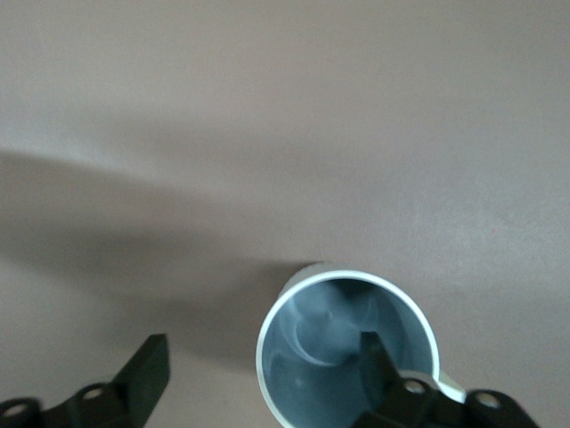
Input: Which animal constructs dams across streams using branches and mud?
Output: The beaver
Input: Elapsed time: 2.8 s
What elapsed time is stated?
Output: 2.8 s
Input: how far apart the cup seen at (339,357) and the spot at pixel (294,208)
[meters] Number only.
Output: 0.108
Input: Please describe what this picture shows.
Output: A cup with a pale rim and a bluish interior rests on a plain greyish surface, with two black gripper fingers visible along the bottom edge.
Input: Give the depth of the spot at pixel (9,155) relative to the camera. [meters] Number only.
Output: 0.264
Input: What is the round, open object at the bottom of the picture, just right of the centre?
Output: A cup with a handle
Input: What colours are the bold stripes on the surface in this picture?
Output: The surface has no bold stripes; it is plain and greyish.
